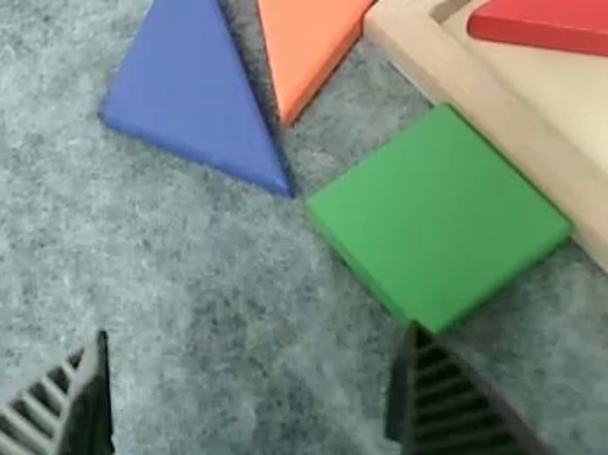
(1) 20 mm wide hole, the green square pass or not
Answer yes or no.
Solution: no
